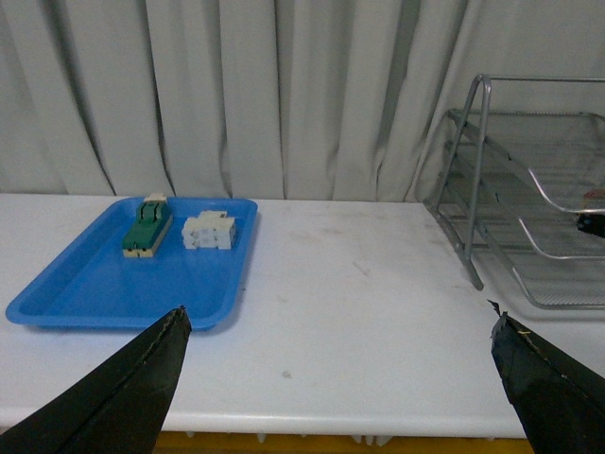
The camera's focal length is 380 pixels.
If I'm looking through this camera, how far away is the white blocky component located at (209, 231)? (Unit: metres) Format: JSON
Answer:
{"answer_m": 0.582}
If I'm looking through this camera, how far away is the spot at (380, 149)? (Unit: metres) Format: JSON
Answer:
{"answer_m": 0.697}
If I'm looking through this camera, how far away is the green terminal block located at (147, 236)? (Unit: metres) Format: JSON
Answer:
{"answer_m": 0.579}
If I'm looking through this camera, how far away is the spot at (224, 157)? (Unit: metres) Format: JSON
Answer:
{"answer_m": 0.707}
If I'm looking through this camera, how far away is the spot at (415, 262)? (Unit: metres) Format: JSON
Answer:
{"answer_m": 0.582}
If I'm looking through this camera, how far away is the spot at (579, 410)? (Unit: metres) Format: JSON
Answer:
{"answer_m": 0.072}
